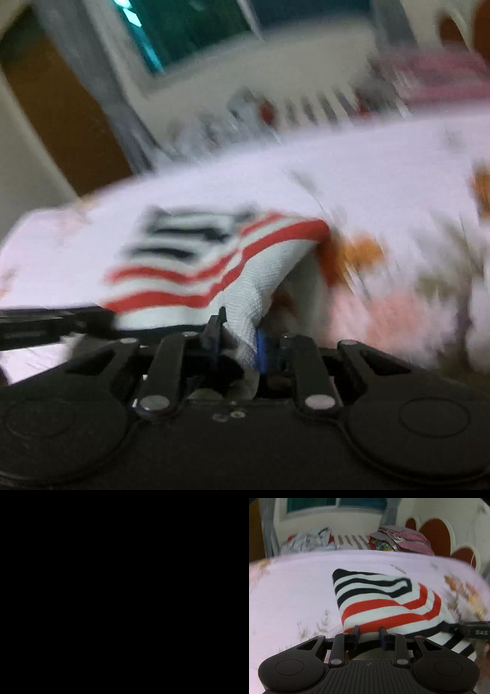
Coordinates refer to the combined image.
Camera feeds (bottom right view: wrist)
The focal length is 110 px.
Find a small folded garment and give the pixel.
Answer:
[384, 603]

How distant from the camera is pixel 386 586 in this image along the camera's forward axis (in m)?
0.235

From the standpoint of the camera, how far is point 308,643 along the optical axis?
0.079m

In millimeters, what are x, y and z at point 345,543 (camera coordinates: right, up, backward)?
(-305, 713, -1210)

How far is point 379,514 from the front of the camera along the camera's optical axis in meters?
1.397

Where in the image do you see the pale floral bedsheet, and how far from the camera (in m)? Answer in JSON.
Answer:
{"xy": [294, 596], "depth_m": 0.215}

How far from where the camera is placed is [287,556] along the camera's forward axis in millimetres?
334

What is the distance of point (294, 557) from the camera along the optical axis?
329mm

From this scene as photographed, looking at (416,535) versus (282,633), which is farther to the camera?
(416,535)

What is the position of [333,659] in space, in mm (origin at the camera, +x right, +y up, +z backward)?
(-24, -37, -63)

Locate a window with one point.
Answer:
(336,504)

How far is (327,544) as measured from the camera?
103.5cm

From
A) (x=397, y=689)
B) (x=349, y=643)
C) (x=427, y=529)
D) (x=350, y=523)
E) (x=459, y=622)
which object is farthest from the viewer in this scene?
(x=350, y=523)

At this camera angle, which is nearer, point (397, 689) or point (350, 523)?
point (397, 689)

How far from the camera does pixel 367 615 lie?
0.517 feet

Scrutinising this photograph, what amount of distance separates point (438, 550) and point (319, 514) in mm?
1681

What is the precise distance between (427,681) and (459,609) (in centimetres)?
35.7

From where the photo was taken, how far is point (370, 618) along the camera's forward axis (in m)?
0.156

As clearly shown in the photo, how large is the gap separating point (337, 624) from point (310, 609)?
0.222 feet

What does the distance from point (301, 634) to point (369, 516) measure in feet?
6.039
